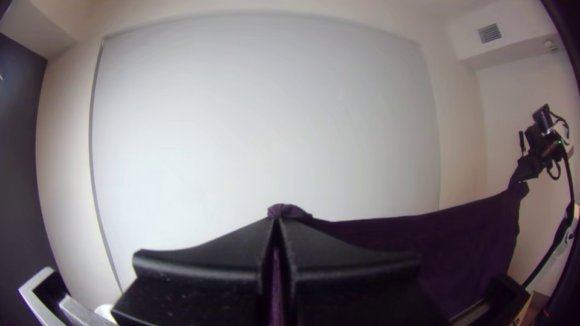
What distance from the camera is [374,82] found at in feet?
2.90

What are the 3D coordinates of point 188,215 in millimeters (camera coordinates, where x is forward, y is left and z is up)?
(763, 347, -191)

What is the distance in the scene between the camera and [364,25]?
86.8 cm

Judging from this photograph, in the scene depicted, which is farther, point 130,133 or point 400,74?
point 400,74

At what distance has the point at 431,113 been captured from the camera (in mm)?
967

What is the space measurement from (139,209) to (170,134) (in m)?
0.34

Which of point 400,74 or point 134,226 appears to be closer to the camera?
point 134,226

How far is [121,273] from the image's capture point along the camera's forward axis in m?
0.71

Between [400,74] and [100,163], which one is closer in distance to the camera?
[100,163]

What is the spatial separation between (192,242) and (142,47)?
91.7 cm

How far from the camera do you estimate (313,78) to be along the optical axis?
0.83 m

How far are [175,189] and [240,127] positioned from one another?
35.7 cm

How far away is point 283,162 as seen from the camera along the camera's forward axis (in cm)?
81.2

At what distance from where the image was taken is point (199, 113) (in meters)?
0.77

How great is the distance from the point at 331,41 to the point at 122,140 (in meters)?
1.06

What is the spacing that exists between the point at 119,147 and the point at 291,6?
1.03m

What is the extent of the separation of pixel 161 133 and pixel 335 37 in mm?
912

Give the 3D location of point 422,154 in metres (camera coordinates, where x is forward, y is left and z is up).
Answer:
(0.953, -0.822, 0.069)

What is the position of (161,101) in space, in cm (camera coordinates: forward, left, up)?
(74.0, 47.3, 27.1)

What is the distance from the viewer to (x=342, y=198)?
0.85 m

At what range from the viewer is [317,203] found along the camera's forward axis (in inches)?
32.86
